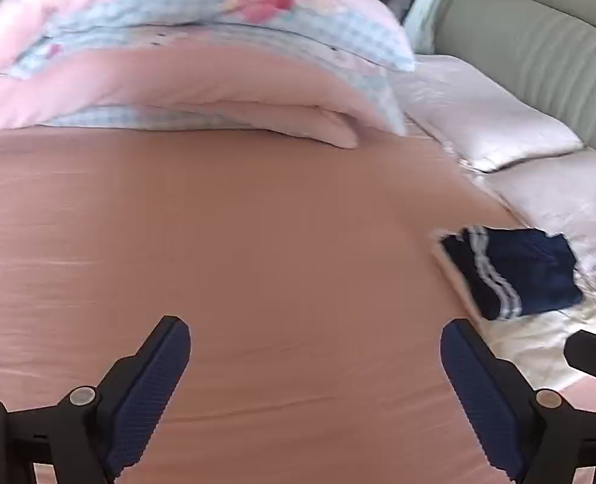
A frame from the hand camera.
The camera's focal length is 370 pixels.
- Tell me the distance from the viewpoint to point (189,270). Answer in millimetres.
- 450 millimetres
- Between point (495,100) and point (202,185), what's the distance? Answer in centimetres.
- 84 centimetres
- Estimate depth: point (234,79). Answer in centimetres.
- 59 centimetres
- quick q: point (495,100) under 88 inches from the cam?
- yes
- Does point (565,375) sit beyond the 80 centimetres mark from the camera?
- no
